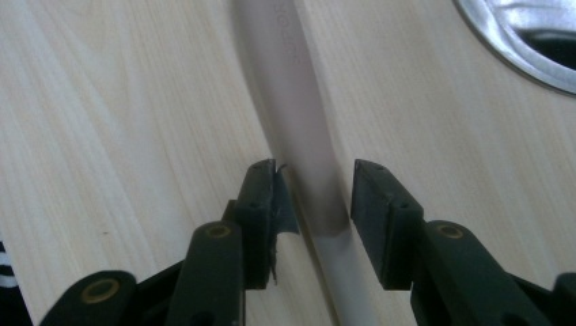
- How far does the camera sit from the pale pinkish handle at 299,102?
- Estimated at 118 millimeters.
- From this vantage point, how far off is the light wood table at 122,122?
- 121 millimeters, roughly.
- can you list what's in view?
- black gripper fingers, a long pale pinkish object, a light wood surface, part of a shiny metal object
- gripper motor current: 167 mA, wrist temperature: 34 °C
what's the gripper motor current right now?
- the gripper motor current is 167 mA.
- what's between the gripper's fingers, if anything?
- a long, pale pinkish handle-like object is between the fingers.
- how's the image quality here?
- a bit soft and grainy, with dull lighting
